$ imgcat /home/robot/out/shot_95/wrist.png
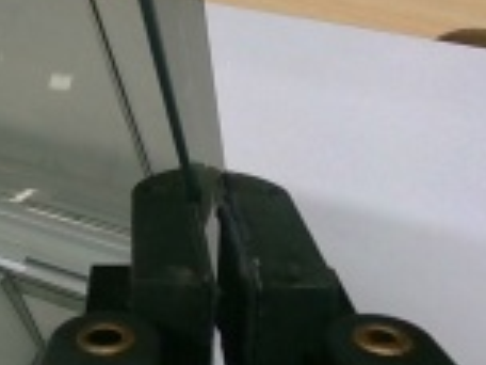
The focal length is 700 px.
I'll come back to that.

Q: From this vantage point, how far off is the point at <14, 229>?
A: 158 millimeters
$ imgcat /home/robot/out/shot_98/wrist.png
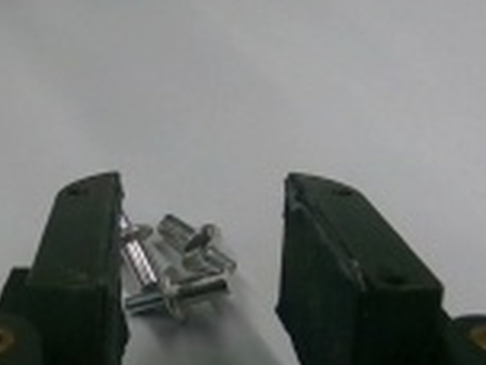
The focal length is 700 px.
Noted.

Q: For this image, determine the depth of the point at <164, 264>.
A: 126 millimeters
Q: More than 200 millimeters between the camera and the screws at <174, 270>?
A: No
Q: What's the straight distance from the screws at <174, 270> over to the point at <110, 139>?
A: 37 millimeters
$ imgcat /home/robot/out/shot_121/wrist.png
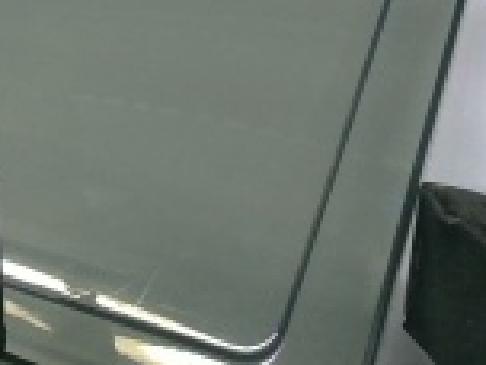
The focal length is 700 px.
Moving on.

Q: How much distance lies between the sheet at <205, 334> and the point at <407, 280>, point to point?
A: 32 millimeters
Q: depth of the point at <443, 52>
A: 127 millimeters
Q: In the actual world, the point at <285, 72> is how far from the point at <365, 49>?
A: 15 millimeters
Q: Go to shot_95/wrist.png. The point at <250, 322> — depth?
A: 76 millimeters
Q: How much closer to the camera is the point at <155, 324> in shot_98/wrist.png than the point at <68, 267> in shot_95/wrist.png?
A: 29 millimeters
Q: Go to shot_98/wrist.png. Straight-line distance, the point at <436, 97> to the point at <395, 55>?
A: 15 millimeters
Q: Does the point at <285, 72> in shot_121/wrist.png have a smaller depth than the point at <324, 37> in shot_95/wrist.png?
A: Yes
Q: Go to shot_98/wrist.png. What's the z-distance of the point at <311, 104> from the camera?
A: 155 millimeters
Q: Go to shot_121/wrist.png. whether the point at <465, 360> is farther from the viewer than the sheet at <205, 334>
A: No
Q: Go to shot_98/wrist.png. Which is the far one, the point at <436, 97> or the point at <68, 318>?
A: The point at <436, 97>
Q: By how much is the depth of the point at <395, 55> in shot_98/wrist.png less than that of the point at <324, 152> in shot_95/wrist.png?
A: 63 millimeters
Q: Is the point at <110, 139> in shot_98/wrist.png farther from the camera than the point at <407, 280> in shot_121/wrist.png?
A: Yes
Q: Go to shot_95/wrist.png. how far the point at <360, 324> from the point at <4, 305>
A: 106 millimeters
